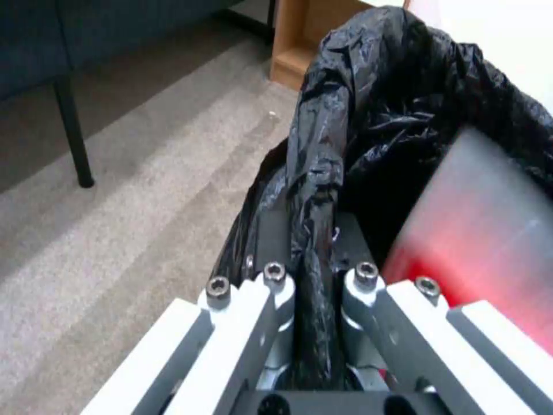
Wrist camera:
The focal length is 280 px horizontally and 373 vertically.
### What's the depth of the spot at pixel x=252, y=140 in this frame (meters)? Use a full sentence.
Along the camera's viewing axis, the spot at pixel x=252, y=140 is 0.80 meters out.

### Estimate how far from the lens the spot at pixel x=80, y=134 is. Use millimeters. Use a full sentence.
The spot at pixel x=80, y=134 appears at a camera distance of 530 millimeters.

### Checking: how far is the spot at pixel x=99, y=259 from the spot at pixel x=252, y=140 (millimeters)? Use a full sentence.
The spot at pixel x=99, y=259 and the spot at pixel x=252, y=140 are 448 millimeters apart.

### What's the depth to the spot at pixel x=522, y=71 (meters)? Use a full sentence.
In this image, the depth of the spot at pixel x=522, y=71 is roughly 1.00 meters.

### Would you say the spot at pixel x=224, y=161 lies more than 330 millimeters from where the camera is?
yes

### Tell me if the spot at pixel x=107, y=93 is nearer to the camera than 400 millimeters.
no

